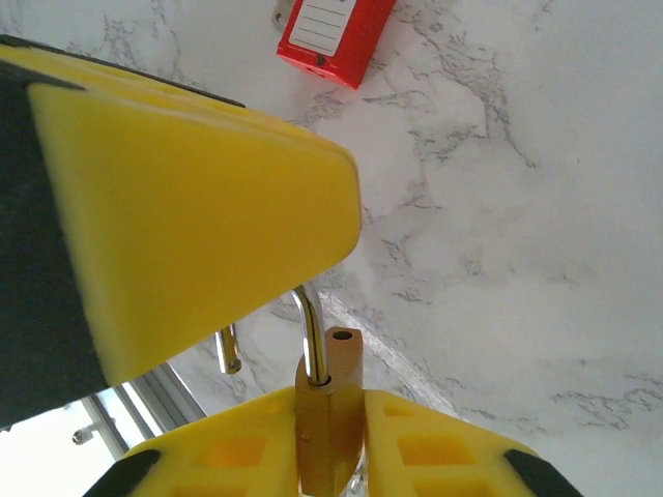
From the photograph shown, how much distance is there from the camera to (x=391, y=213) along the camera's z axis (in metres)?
0.180

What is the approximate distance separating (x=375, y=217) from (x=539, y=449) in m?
0.111

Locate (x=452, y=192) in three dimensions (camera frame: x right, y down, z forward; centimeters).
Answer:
(4.9, -2.4, 16.6)

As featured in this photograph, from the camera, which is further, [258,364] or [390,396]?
[258,364]

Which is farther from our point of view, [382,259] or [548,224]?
[382,259]

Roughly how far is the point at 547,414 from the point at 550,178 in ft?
0.284

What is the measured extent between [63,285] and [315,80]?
18.0 centimetres

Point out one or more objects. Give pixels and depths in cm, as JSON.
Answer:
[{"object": "bright polished steel shackle", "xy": [311, 331], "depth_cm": 7.5}, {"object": "glossy red padlock", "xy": [347, 52], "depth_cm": 17.1}, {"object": "white paper label", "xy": [316, 26], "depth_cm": 17.6}]

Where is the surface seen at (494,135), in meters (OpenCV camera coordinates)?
(0.064, -0.045, 0.158)

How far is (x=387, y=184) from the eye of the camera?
0.181 m

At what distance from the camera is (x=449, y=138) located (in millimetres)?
167

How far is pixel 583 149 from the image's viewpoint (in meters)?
0.143

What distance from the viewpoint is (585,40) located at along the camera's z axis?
14.2cm

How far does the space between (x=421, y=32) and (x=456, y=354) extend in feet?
0.447

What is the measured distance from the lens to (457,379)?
0.543 feet

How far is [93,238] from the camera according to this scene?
1.72 inches

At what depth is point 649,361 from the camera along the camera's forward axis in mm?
133

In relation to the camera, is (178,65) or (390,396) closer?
(390,396)
